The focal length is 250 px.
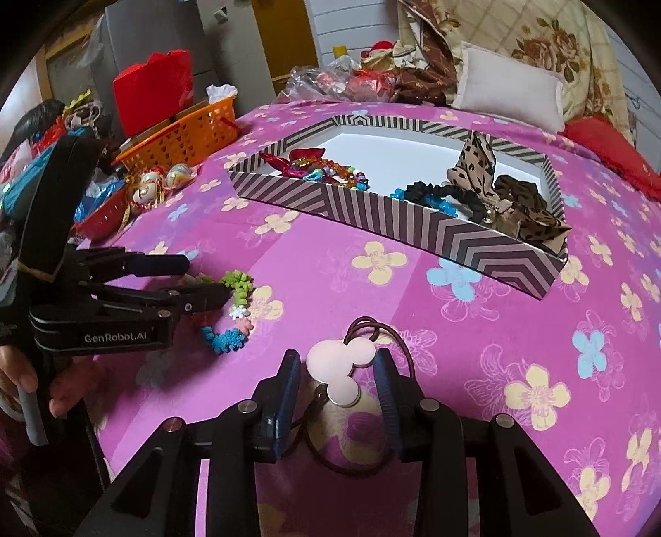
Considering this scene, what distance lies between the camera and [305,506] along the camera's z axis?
0.09 m

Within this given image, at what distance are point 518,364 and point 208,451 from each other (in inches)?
5.97

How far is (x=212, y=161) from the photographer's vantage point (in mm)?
434

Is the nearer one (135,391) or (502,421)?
(502,421)

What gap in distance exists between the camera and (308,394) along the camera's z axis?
0.12 meters

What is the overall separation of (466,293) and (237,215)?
9.22 inches

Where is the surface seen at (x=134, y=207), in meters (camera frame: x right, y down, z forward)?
(-0.358, -0.156, 0.338)

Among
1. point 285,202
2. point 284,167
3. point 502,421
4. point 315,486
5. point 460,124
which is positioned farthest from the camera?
point 460,124

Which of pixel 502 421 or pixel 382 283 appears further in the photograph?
pixel 382 283

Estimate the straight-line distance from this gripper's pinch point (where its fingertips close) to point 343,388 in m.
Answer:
0.01

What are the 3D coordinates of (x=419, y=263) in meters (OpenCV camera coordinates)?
(0.060, -0.021, 0.168)

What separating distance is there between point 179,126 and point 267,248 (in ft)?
1.40

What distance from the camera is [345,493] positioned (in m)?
0.09

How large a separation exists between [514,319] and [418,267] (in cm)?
7.4

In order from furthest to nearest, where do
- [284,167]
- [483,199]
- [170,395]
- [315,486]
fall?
[284,167], [483,199], [170,395], [315,486]

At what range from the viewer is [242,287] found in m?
0.17

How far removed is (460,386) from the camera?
112 mm

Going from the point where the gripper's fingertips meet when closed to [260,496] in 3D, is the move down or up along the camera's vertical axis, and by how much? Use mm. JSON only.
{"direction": "down", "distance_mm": 62}

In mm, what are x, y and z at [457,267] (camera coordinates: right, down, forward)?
(87, -18, 161)

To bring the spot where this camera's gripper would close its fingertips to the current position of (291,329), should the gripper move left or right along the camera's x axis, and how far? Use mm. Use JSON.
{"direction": "left", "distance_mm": 26}

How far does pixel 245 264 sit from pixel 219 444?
0.16 metres

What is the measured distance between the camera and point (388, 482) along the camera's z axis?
0.09m

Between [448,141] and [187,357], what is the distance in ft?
1.26

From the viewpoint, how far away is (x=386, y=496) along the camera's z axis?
0.09m

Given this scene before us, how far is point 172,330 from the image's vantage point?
109 millimetres

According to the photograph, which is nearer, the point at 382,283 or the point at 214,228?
the point at 382,283

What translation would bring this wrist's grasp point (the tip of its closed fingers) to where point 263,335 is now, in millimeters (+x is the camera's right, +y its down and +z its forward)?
(-44, -11, 23)
